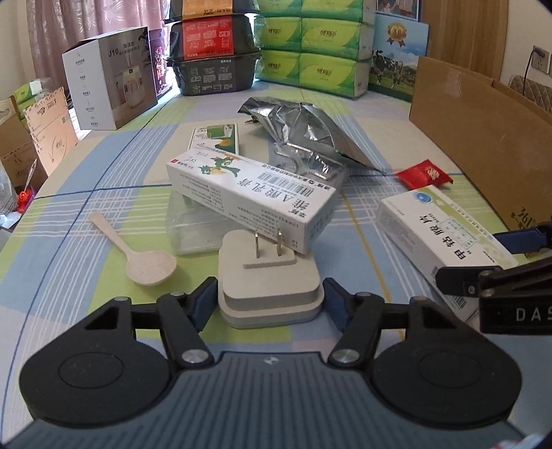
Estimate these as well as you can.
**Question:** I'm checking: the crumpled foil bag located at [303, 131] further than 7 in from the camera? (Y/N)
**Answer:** Y

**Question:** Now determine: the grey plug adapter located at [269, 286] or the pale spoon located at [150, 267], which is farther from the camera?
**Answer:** the pale spoon

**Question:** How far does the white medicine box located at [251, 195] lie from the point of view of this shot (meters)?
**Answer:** That's 0.152 m.

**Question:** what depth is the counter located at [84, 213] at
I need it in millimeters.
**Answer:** About 232 mm from the camera.

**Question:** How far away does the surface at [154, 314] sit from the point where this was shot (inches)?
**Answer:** Approximately 3.4 in.

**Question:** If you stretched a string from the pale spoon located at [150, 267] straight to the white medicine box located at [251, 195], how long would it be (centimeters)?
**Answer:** Looks like 9.3 cm.

